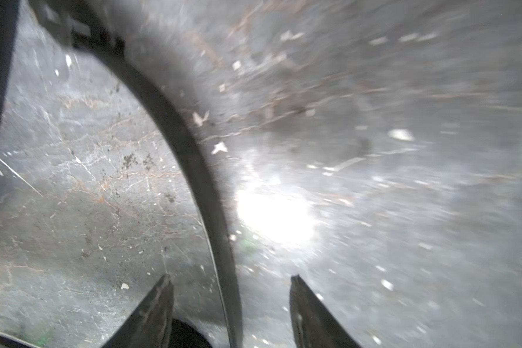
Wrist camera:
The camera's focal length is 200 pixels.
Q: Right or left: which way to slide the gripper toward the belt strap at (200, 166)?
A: Left.
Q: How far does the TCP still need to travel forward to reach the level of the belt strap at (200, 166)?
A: About 7.3 centimeters.
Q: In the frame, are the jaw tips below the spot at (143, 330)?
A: No.
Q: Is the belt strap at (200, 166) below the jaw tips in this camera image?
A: No.
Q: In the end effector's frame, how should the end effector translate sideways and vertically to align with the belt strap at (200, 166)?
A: Left by 2.8 centimeters, up by 2.4 centimeters.
